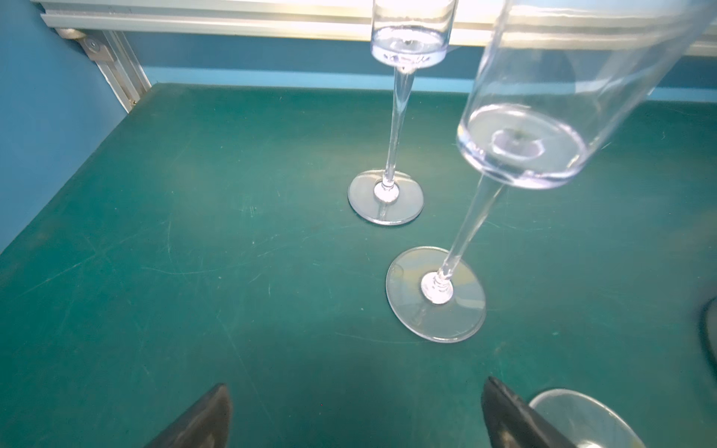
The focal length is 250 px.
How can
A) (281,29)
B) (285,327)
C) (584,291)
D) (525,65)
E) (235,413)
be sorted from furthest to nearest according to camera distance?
(281,29) > (584,291) > (285,327) > (235,413) > (525,65)

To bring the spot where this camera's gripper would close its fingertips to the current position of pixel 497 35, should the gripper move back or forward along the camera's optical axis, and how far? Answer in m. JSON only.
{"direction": "back", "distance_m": 0.020}

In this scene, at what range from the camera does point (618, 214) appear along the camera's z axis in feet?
0.78

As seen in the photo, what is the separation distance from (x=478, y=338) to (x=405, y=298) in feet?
0.17

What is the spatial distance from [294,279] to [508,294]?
0.511ft

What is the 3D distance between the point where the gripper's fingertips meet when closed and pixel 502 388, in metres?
0.05

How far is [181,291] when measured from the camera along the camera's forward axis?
0.569 feet

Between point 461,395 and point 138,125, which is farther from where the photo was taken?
point 138,125

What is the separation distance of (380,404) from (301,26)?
341 mm

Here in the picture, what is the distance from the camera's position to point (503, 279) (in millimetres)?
190

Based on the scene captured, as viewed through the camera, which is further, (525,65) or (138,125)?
(138,125)

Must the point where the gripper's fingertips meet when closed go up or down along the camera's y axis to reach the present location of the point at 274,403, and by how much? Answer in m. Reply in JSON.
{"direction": "down", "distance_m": 0.028}

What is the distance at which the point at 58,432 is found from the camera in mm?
127

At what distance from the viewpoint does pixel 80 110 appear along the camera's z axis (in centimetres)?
30.3

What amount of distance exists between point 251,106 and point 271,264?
224 millimetres

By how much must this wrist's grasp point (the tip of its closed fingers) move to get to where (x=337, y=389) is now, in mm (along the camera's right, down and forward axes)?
(-8, 24, 50)

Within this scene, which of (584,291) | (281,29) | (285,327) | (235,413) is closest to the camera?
(235,413)

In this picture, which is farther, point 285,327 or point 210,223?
point 210,223

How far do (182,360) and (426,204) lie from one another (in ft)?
0.70

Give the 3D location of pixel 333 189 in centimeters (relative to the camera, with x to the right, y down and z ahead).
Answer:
(-1.9, -5.2, 23.6)

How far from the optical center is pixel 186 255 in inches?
7.47

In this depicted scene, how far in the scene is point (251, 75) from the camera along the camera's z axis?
0.34 m

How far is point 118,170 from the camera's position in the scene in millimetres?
240

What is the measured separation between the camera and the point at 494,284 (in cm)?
18.7

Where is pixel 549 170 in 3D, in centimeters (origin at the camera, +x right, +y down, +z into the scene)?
(6.2, -2.3, 7.9)

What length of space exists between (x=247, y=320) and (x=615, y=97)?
189 mm

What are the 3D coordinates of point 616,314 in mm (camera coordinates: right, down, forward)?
(188, 43, 179)
